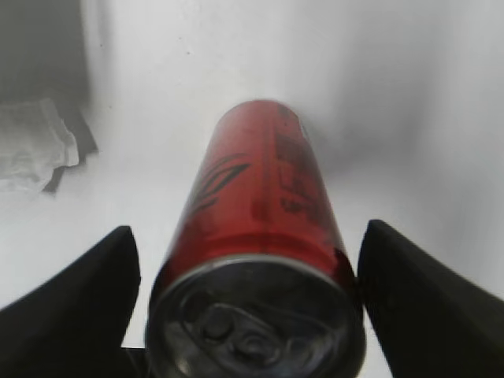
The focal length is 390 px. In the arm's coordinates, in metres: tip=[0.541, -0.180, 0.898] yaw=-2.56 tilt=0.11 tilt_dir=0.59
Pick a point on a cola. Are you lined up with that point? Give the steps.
Cola: at (256, 197)
Where the gripper would land: (249, 255)
Gap right in the picture ≈ 0.002 m
Gap up in the picture ≈ 0.024 m
Picture right, in the arm's axes = (cos(yaw), sin(yaw)) = (cos(-2.56), sin(-2.56)) = (-0.836, -0.549)
Picture up, in the arm's axes = (-sin(yaw), cos(yaw)) = (0.549, -0.836)
Move = gap right · picture right + gap up · picture up = 0.002 · (-0.836, -0.549) + 0.024 · (0.549, -0.836) = (0.012, -0.021) m
New position = tip + move = (0.541, -0.180) + (0.012, -0.021) = (0.553, -0.201) m
Distance to move = √(0.012² + (-0.021)²) = 0.024 m
Lined up (within 0.02 m)? 0.024 ≥ 0.02, so no
